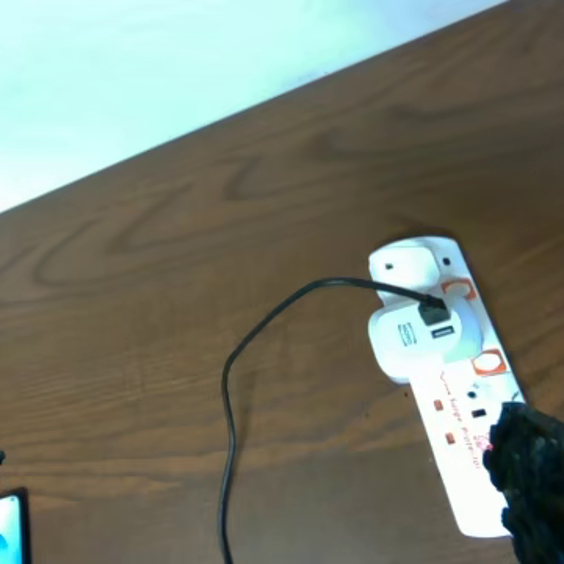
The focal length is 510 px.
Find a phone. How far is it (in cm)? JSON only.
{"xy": [5, 541], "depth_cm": 45.9}
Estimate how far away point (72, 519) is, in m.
0.449
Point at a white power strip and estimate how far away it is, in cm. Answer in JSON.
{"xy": [453, 367], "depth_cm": 34.7}
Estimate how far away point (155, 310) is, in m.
0.490
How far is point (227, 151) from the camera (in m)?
0.523
